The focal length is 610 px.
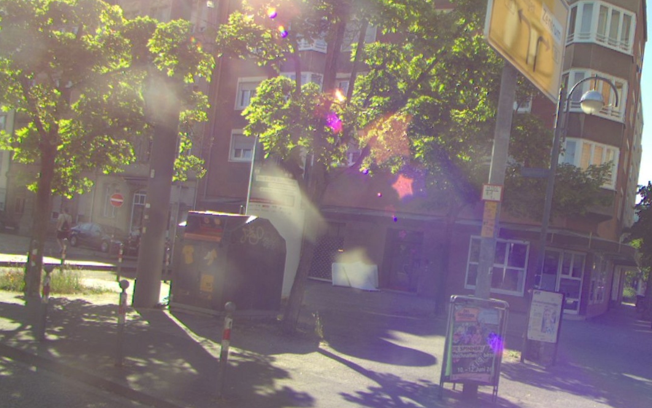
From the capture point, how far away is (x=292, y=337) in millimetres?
9719

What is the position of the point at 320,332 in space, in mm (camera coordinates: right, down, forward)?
(-79, 2039, 10005)

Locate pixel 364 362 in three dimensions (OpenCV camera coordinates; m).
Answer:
(0.55, 2.17, 8.46)

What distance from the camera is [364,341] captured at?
10.5 meters

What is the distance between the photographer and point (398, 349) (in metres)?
10.00

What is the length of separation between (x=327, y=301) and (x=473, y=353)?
37.9 feet

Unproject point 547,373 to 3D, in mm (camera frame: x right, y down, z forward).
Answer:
(3584, 2640, 9242)

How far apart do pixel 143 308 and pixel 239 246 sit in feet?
6.93

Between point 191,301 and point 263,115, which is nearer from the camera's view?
point 263,115

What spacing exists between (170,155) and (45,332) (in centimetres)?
422

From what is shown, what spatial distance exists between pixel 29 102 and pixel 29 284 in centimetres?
328

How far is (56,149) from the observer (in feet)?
42.5

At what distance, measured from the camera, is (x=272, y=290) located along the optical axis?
37.9 feet

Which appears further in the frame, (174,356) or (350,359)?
(350,359)

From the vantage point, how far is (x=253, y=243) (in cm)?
1102

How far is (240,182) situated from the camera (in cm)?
3344

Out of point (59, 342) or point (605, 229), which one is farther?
point (605, 229)

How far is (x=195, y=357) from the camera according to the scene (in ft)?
25.6

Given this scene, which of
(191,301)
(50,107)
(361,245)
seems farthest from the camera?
(361,245)

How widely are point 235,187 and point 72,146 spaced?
21251mm

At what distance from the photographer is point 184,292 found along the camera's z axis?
1094cm

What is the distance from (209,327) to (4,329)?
275 cm

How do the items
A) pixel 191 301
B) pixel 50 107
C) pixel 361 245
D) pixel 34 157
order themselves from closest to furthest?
pixel 191 301 < pixel 50 107 < pixel 34 157 < pixel 361 245
